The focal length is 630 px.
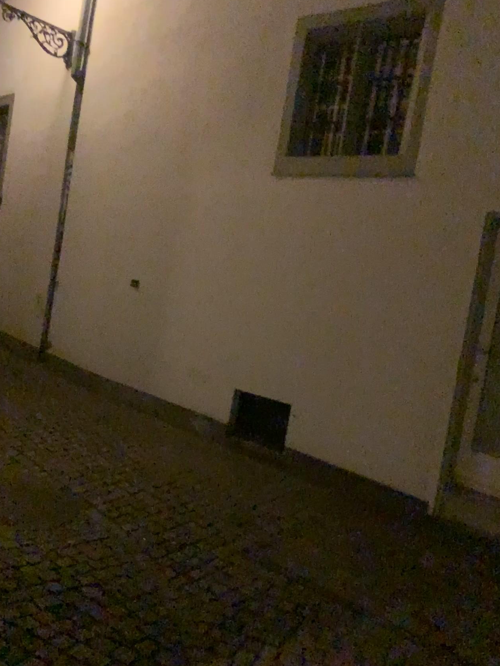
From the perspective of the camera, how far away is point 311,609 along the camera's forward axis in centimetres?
313

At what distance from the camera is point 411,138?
447 centimetres

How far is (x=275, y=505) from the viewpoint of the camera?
4.32 m

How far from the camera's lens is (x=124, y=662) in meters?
2.49

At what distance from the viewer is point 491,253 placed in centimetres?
418

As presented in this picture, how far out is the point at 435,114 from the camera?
4.40 m

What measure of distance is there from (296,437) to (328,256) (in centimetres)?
144

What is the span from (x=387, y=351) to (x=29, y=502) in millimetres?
2595

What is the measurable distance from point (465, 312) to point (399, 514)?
1.45 meters

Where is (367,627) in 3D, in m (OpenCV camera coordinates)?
(0.56, 1.40, 3.02)

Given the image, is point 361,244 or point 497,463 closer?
point 497,463

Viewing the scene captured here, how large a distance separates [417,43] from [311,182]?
4.08 feet

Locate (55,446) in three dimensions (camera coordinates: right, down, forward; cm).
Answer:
(-151, 88, 490)

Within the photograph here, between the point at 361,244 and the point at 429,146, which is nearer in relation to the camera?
the point at 429,146

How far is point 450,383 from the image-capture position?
4.31 meters

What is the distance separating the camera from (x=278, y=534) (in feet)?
12.7

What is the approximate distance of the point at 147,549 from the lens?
3509 millimetres

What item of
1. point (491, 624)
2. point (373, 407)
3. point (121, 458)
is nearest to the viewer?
point (491, 624)

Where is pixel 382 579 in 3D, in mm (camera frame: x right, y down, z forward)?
(730, 1363, 3497)

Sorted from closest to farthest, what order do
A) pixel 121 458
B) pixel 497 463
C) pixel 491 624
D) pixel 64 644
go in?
1. pixel 64 644
2. pixel 491 624
3. pixel 497 463
4. pixel 121 458

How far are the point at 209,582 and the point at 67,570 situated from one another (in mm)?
721

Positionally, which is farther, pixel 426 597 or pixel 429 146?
pixel 429 146

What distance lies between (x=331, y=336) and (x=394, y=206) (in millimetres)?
1067
